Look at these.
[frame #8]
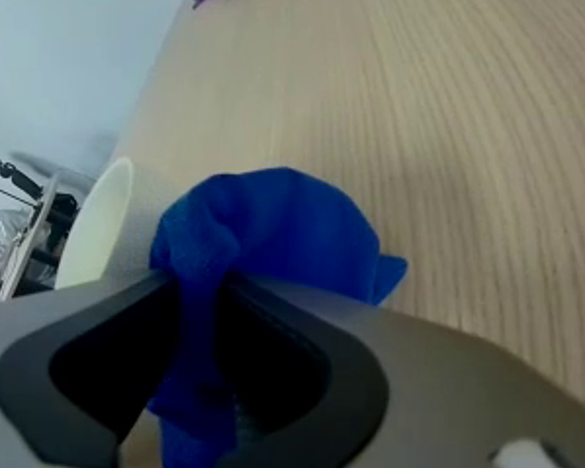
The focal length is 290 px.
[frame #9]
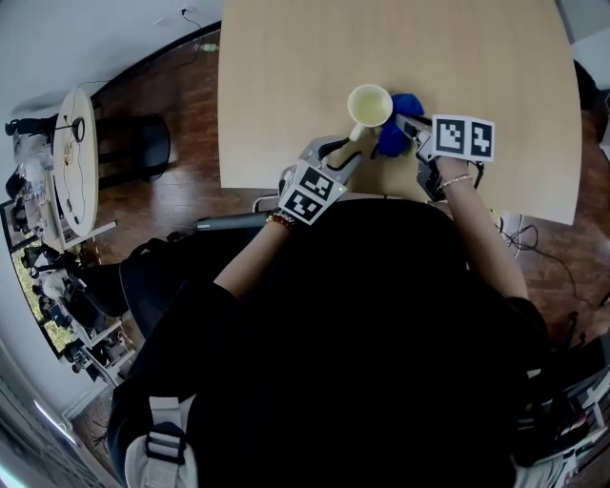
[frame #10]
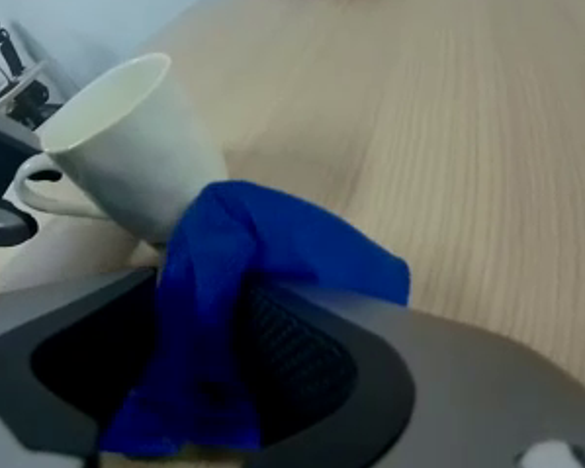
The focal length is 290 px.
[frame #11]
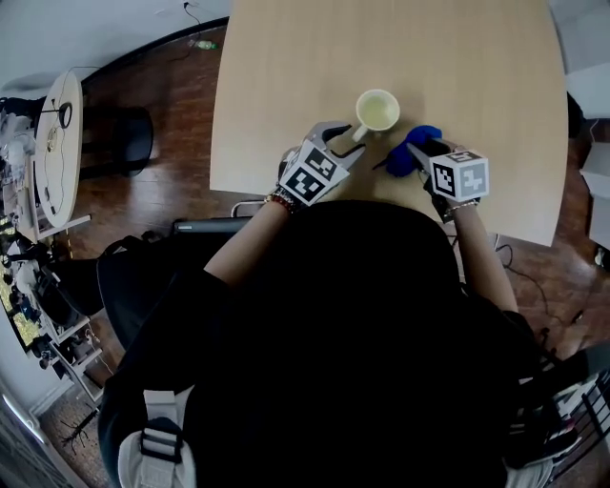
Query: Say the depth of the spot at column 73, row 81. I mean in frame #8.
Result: That's 39.2 inches.
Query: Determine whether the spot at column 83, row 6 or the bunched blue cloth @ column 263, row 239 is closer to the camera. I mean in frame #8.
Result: The closer one is the bunched blue cloth @ column 263, row 239.
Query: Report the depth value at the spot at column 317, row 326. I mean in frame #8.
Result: Approximately 3.3 inches.
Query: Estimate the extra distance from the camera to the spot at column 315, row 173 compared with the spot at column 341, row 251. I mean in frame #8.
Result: 1.9 inches, approximately.
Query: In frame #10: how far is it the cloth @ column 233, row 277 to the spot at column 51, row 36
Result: It's about 95.5 inches.
